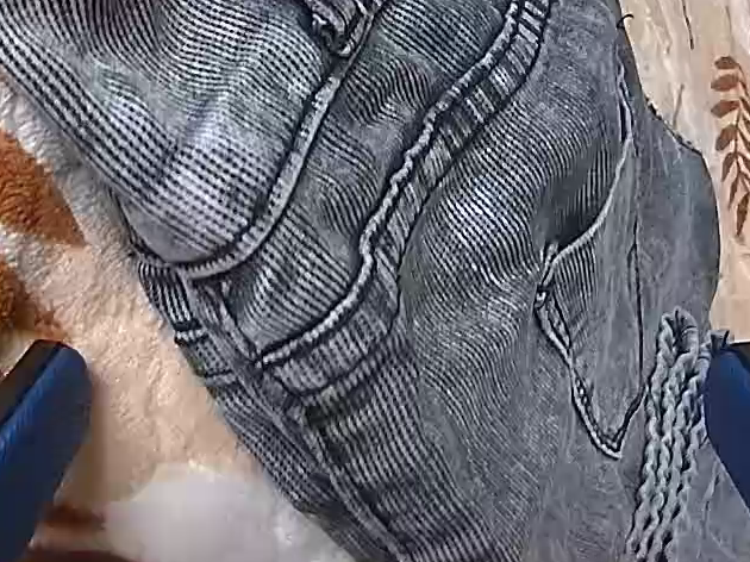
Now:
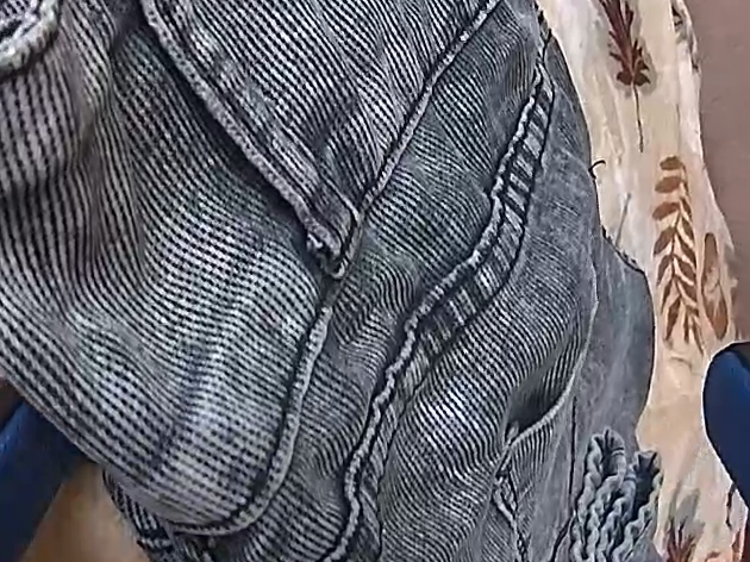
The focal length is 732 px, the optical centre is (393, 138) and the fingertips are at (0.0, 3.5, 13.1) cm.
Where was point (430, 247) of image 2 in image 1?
[443, 51]
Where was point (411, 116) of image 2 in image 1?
out of view
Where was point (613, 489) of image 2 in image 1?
[687, 368]
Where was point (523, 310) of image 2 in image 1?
[543, 111]
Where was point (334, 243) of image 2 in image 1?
[338, 21]
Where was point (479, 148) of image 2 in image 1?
out of view
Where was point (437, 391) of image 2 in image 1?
[463, 188]
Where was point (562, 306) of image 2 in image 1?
[583, 110]
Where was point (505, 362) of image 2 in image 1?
[529, 158]
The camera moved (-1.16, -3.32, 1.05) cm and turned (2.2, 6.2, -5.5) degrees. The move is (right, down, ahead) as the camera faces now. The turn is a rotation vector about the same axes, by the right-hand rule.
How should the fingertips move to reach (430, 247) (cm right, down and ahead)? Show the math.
In image 1: (443, 51)
Lens distortion: small
Corrected for the turn = (443, 51) rotated by (-2.2, -6.2, 5.5) degrees = (370, 81)
Disparity in y = 81 - 247 = -166 px
Pixels from centre = 81 - 138 = -57 px
Depth = (focal length * move down - pixels from centre * move ahead) / disparity = (732 * (-3.32) - (-57) * 1.05) / (-166) = (-2430.24 - (-59.85)) / (-166) = -2370.39 / (-166) = 14.3 cm
Right of the camera = (x - centre x) * depth / focal length = (430 - 393) * 14.3 / 732 = 0.7 cm
Down from the camera = (y - centre y) * depth / focal length = (247 - 138) * 14.3 / 732 = 2.1 cm
Offset = (right, down, depth) - fingertips = (0.7, 2.1, 14.3) - (0.0, 3.5, 13.1) = (0.7, -1.4, 1.2) cm
If I closed now, would that point be between the fingertips? no
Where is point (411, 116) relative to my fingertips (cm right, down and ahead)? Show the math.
In image 1: out of view, so can't triangulate
Depth ≈ 14.3 cm
Right of the camera = (x - centre x) * depth / focal length = (411 - 393) * 14.3 / 732 = 0.4 cm
Down from the camera = (y - centre y) * depth / focal length = (116 - 138) * 14.3 / 732 = -0.4 cm
Offset = (right, down, depth) - fingertips = (0.4, -0.4, 14.3) - (0.0, 3.5, 13.1) = (0.4, -3.9, 1.2) cm
If I closed now, would that point be between the fingertips? no
